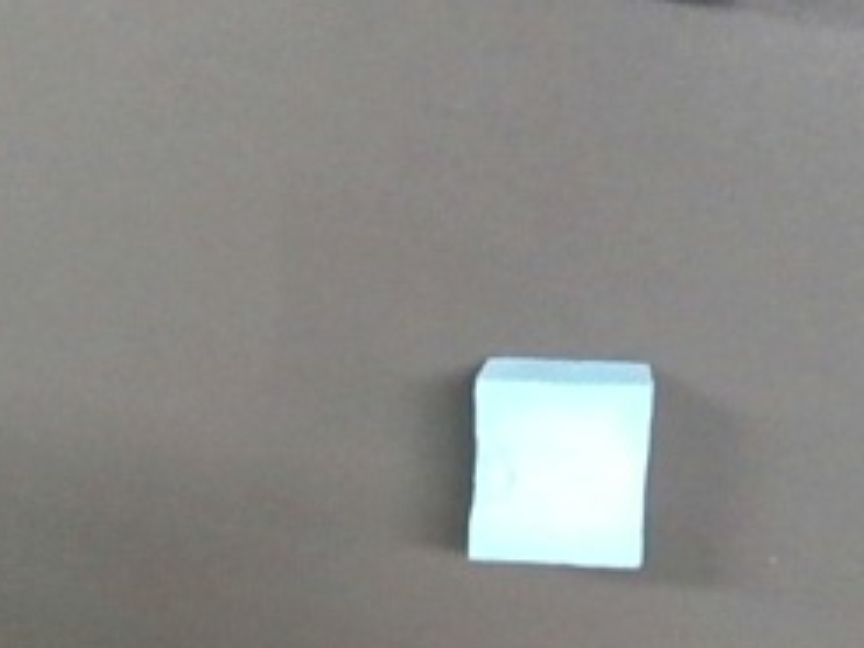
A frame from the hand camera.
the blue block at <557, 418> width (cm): 6
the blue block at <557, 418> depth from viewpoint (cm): 47
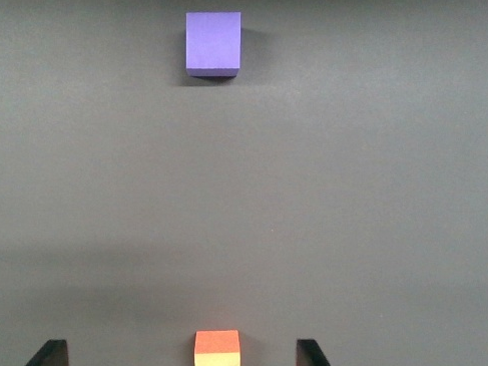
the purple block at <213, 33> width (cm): 6
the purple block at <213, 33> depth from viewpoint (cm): 43
